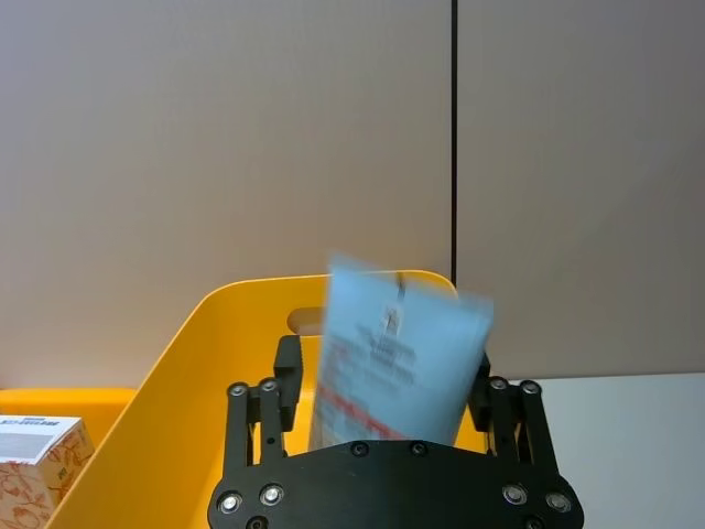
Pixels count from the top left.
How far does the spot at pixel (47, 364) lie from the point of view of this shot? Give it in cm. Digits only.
42.6
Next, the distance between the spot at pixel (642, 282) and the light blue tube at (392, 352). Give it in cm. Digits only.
30.4
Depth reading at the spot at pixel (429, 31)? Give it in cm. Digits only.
28.1
